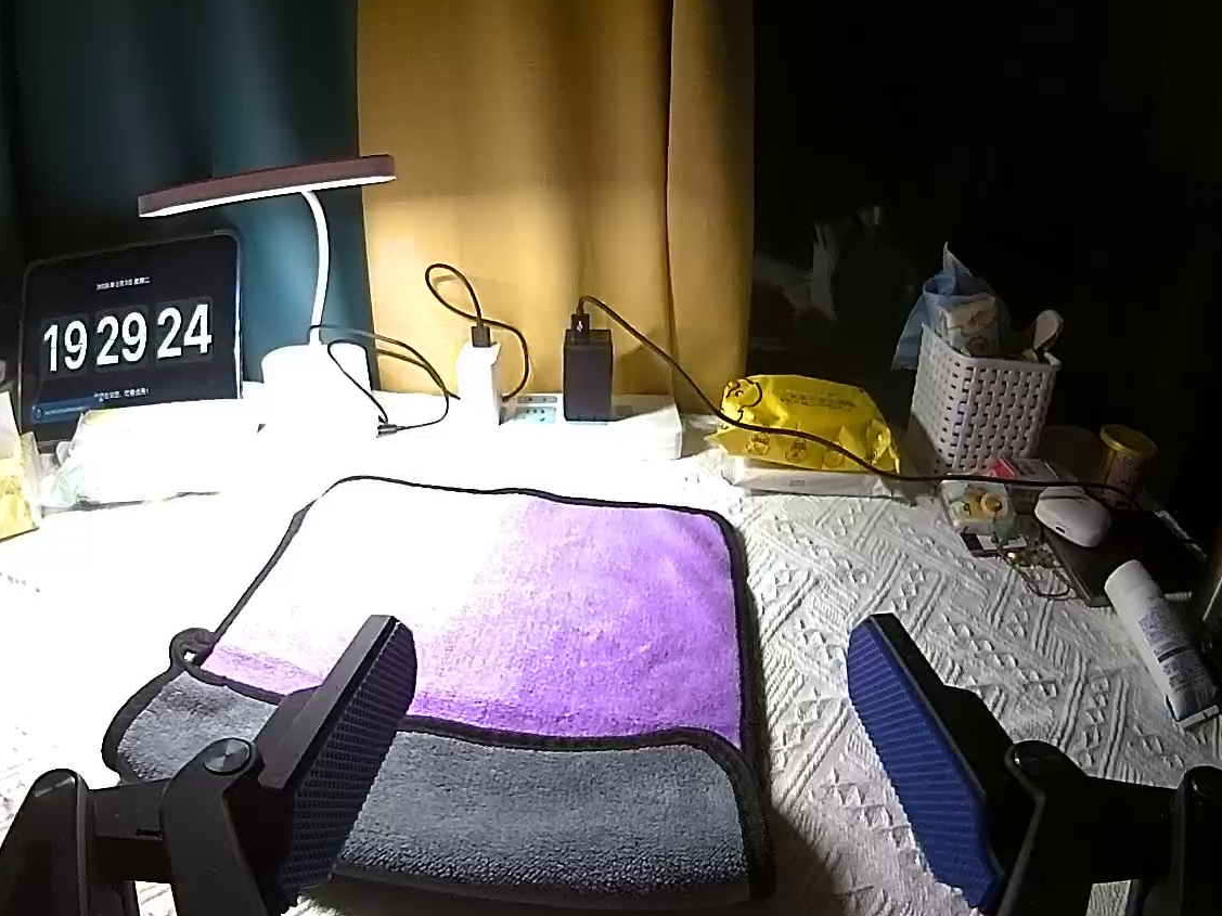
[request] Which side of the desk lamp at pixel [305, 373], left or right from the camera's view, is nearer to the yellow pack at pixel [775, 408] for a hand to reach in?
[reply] right
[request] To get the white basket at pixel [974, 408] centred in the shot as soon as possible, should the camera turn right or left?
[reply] right
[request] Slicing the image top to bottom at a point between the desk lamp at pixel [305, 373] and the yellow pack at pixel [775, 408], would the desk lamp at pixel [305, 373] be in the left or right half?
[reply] left
